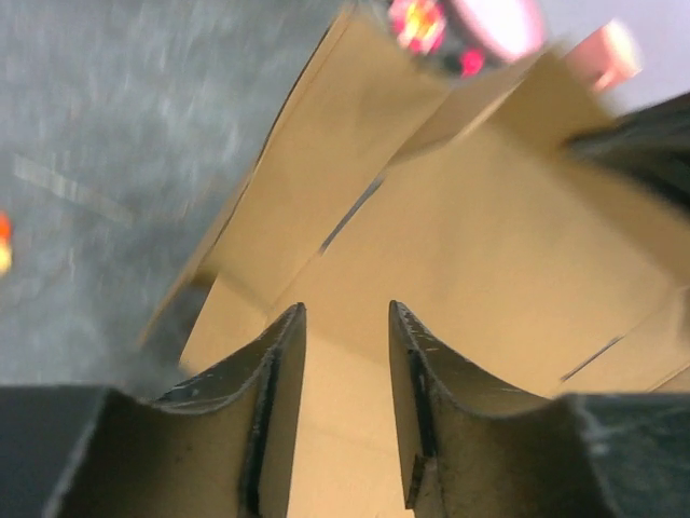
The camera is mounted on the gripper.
Compute the depth of the point at column 33, row 185 in camera coordinates.

24.0 cm

Compute the depth of the point at column 361, row 110 in camera coordinates.

20.7 cm

Compute the depth of the point at column 49, row 378 in camera coordinates.

21.8 cm

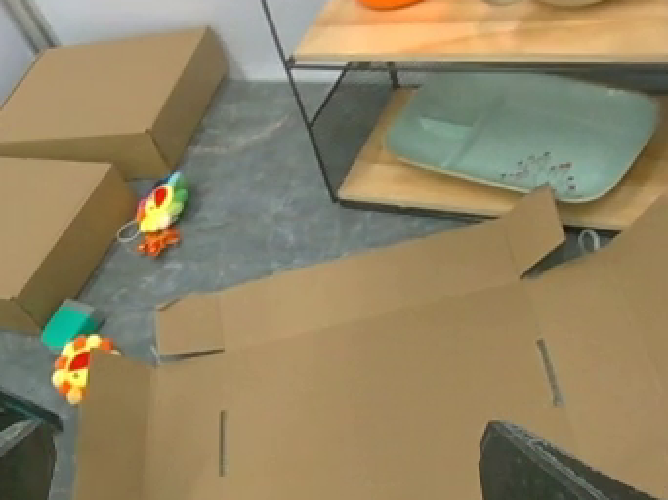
Compute the depth of the point at column 264, row 127 in camera coordinates.

85.6 cm

Compute the depth of the point at column 241, row 495 in camera coordinates.

55.6 cm

Compute the depth of the point at column 608, row 125 in camera coordinates.

66.0 cm

